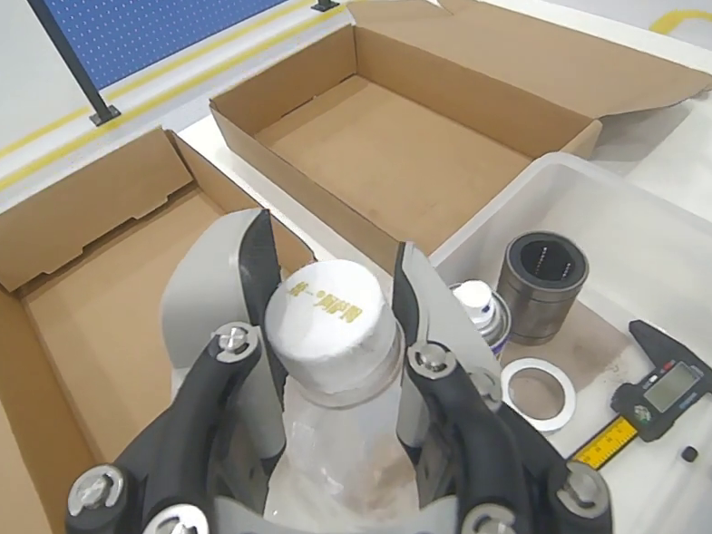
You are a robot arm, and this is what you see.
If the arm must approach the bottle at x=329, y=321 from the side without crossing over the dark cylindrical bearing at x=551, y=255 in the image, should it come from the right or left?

Left

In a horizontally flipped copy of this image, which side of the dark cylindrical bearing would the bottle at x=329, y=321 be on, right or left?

Right

